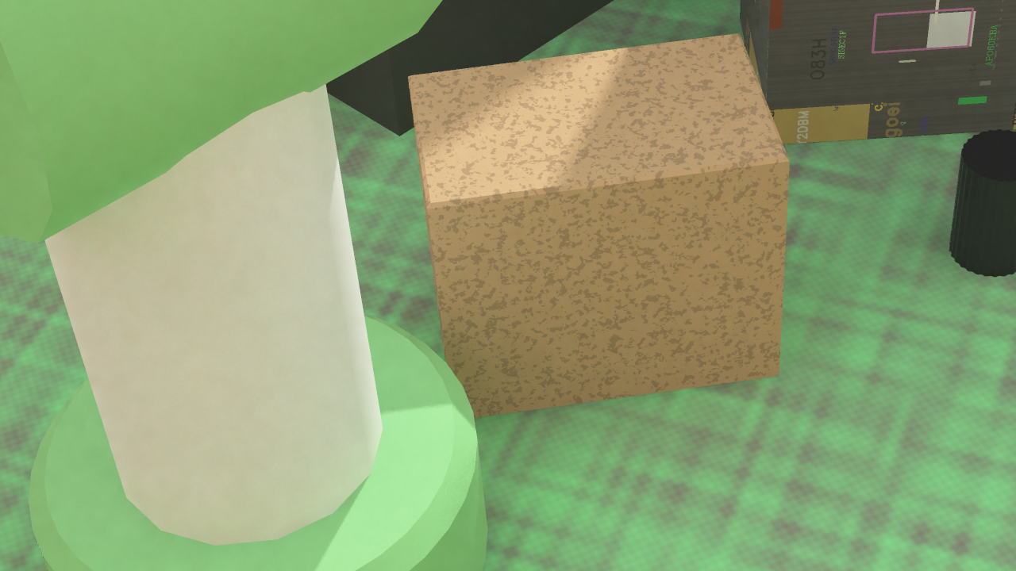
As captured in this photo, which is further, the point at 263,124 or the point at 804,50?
the point at 804,50

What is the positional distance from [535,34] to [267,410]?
8.33 inches

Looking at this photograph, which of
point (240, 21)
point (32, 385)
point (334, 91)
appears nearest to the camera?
point (240, 21)

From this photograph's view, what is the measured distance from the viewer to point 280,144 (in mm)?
283

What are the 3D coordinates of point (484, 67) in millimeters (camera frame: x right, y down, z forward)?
(-5, -47, 390)

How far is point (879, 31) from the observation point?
0.439m

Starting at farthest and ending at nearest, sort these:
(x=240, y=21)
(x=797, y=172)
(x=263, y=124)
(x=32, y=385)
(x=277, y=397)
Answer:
1. (x=797, y=172)
2. (x=32, y=385)
3. (x=277, y=397)
4. (x=263, y=124)
5. (x=240, y=21)

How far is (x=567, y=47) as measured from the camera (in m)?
0.500

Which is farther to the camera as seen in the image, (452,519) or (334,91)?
(334,91)

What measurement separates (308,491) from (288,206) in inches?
2.50

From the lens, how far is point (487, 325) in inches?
14.98

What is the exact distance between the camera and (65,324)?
1.414 ft

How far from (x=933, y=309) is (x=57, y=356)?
202 mm

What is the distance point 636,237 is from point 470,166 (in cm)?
3.7

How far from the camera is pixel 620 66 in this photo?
0.387 m

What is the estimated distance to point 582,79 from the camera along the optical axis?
1.260 feet

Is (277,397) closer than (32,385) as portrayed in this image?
Yes

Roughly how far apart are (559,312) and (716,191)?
0.140 feet

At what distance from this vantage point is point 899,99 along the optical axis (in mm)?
453

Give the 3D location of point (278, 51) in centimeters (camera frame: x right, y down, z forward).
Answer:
(-3.3, -3.4, 26.3)

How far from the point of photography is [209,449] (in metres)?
0.315

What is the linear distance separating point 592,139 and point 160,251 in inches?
4.46

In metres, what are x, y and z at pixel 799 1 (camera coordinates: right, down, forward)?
(0.069, -0.067, 0.433)
